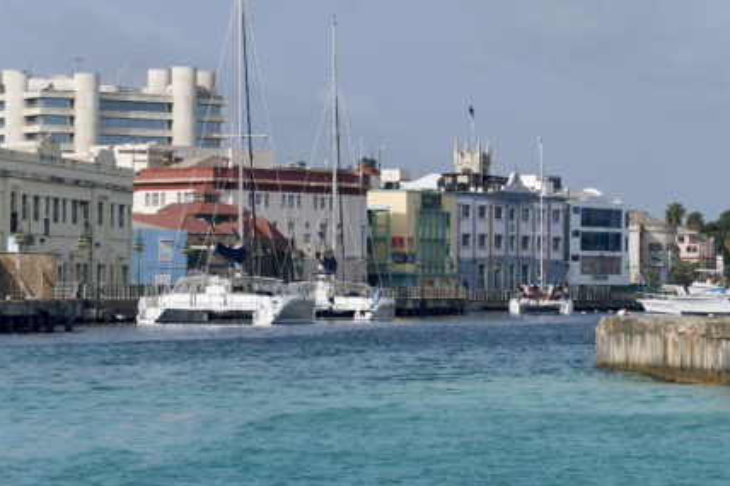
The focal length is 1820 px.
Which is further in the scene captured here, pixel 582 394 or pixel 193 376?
pixel 193 376

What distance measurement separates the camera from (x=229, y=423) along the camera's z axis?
126 ft

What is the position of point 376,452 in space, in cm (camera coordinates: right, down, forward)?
(20, 363, 3148)

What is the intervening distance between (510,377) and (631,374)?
12.0ft

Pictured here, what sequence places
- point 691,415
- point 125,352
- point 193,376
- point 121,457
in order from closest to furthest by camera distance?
point 121,457
point 691,415
point 193,376
point 125,352

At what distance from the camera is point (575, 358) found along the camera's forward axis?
69680 millimetres

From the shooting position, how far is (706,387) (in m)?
46.2

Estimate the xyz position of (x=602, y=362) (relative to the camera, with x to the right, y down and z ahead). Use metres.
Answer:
(7.54, 3.78, 57.33)

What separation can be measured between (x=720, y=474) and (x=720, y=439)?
5.37 metres

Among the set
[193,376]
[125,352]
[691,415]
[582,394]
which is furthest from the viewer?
[125,352]

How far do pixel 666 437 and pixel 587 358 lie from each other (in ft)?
121

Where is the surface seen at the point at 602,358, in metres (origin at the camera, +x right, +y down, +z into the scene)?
(7.54, 3.68, 57.39)

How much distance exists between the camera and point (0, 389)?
49859 millimetres

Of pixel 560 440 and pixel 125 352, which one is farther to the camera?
pixel 125 352

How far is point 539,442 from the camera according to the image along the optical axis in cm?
3269

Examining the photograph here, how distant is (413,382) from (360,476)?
25295 mm

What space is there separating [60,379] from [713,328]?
1997 centimetres

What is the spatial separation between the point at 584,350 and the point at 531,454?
161 feet

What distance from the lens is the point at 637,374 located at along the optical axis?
53.7 metres

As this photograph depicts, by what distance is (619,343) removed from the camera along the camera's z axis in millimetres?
55364

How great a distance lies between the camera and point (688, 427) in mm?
34852

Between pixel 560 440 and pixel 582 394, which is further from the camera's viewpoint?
pixel 582 394

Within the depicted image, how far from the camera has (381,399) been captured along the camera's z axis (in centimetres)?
4534
